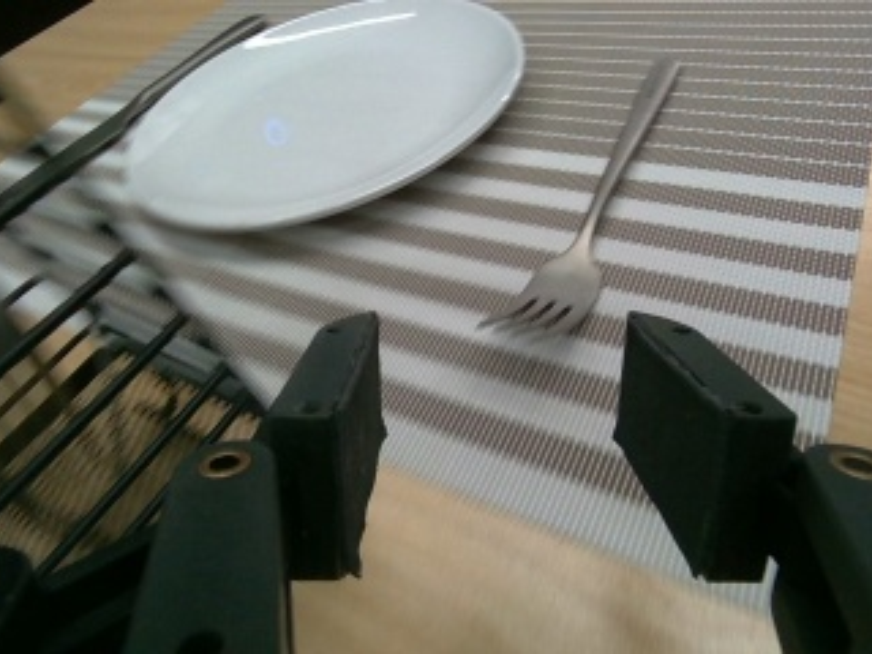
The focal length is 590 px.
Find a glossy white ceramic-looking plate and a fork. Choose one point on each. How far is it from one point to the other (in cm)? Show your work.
Glossy white ceramic-looking plate: at (341, 102), depth ≈ 30.9 cm
Fork: at (551, 306), depth ≈ 19.5 cm
Offset in the image plane ≈ 14.3 cm
Depth offset = 30.9 - 19.5 = 11.4 cm
Distance = sqrt(offset in the image plane^2 + depth offset^2) = sqrt(14.3^2 + 11.4^2) = 18.3 cm
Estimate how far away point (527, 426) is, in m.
0.17
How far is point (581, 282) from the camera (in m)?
0.20
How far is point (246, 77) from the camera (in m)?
0.34
